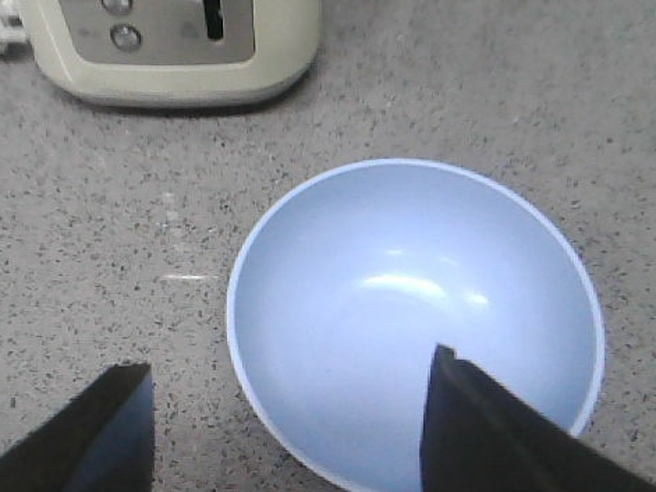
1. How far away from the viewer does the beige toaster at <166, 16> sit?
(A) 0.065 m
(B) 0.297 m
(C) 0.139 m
B
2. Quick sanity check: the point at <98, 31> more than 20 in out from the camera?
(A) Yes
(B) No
B
